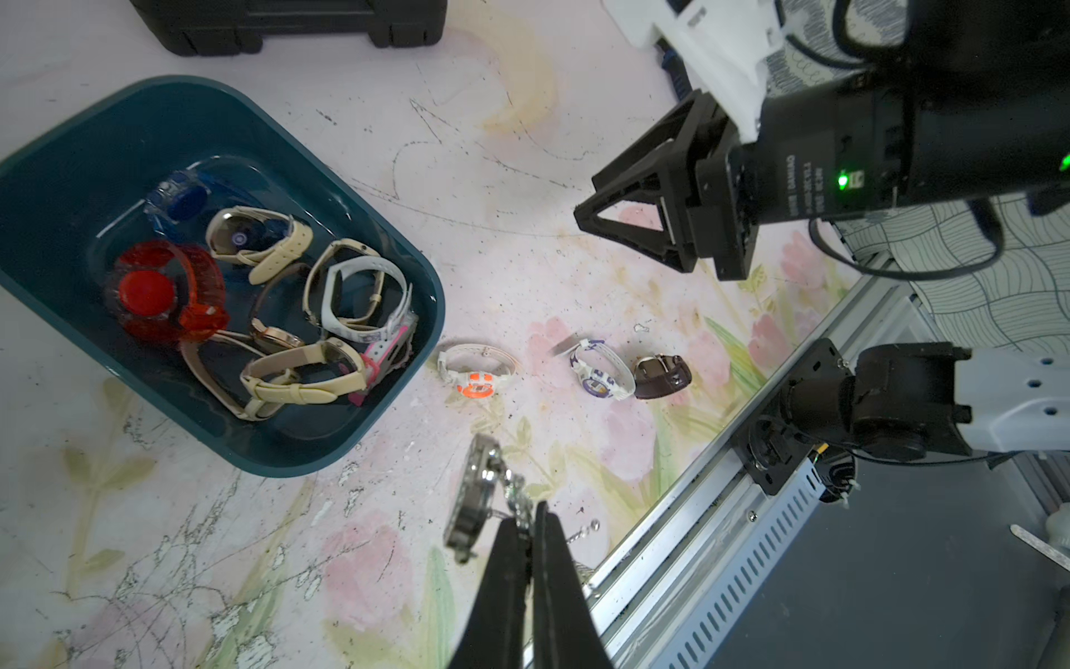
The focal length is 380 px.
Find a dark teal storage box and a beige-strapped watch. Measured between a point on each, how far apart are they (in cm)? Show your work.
Dark teal storage box: pixel (176, 112), depth ≈ 25.6 cm
Beige-strapped watch: pixel (284, 252), depth ≈ 25.4 cm
Gap in the image plane ≈ 11.8 cm
Depth gap = 25.6 − 25.4 = 0.2 cm
Total distance = √(gap in the image plane² + depth gap²) = √(11.8² + 0.2²) = 11.8 cm
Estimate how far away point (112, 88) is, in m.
0.286
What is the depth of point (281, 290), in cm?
29.3
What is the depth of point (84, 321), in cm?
21.7
